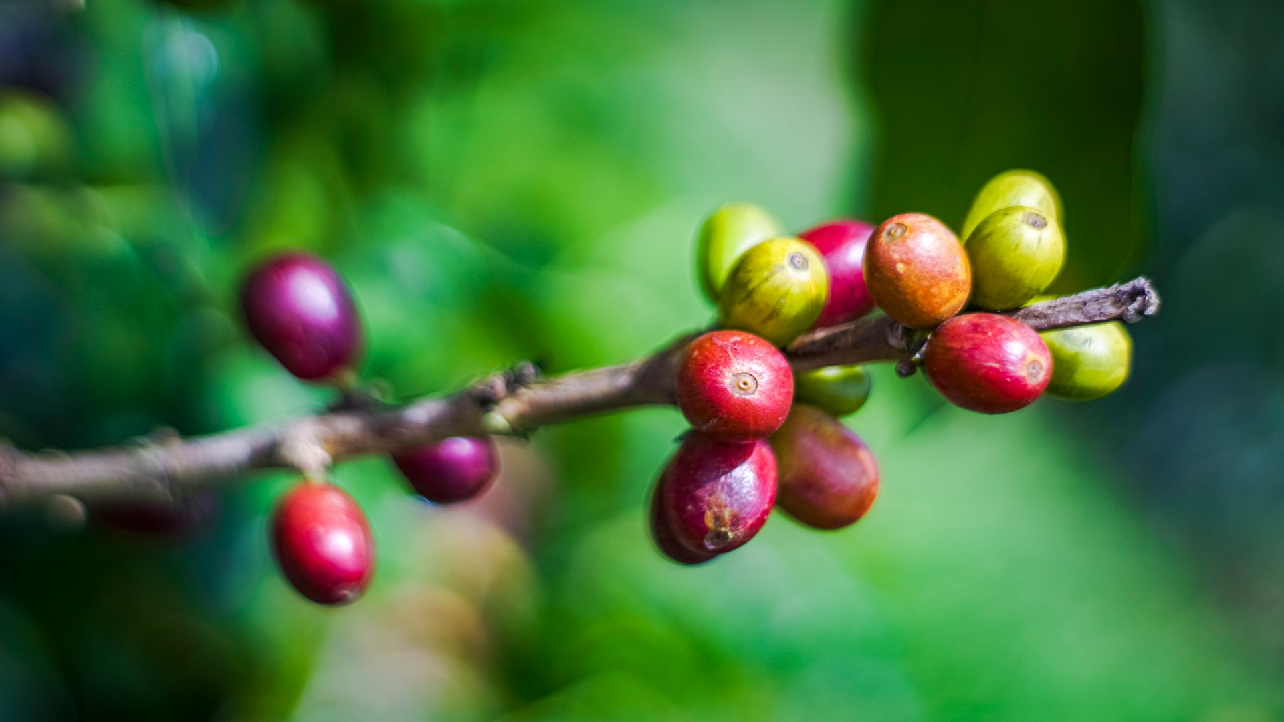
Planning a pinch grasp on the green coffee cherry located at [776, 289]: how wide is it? Looks like 13 mm.
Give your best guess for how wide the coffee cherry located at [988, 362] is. Just about 12 mm.
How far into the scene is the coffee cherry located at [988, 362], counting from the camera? Roughly 114 mm.
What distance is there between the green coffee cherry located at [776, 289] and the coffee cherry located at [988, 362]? Approximately 23 mm.
